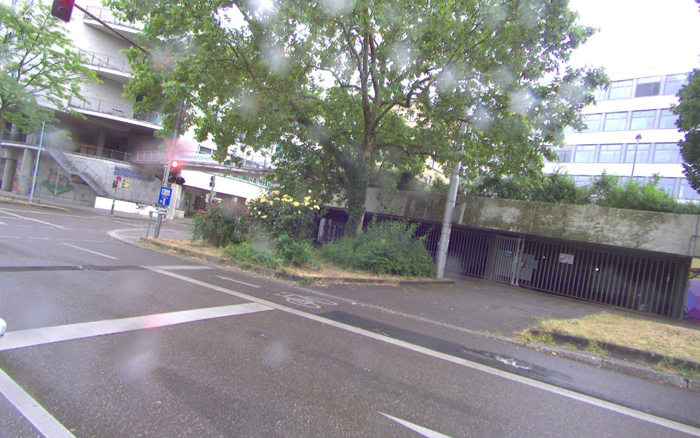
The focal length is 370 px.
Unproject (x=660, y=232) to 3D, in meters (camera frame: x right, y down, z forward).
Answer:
(12.15, 0.52, 14.37)

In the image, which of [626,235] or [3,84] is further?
[3,84]

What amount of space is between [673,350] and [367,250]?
8711 millimetres

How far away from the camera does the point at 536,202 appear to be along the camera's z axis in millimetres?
17566

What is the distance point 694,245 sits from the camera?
44.8ft

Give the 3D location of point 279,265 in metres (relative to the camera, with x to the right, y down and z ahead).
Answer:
(-1.93, 1.22, 10.17)

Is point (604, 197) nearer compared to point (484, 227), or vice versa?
point (604, 197)

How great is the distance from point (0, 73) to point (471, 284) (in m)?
30.8

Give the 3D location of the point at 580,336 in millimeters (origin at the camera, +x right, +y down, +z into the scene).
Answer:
(4034, 1979, 6389)

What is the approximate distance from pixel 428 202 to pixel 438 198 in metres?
0.61

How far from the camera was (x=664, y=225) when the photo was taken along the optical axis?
47.2ft

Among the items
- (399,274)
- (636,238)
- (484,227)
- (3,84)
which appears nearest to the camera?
(399,274)

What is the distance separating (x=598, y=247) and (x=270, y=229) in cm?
1528

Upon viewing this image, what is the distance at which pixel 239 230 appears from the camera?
13631 millimetres

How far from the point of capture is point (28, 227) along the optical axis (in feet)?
46.7

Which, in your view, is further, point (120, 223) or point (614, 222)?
point (120, 223)

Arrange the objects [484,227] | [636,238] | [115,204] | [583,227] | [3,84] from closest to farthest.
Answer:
1. [636,238]
2. [583,227]
3. [484,227]
4. [3,84]
5. [115,204]

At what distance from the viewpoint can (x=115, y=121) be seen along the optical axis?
36934 mm

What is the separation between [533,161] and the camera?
35.1 ft

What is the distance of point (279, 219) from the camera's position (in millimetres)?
11020

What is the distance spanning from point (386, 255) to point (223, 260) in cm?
535

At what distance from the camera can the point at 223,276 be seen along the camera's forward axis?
29.8 feet

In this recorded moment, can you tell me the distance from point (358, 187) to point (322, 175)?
9.68ft
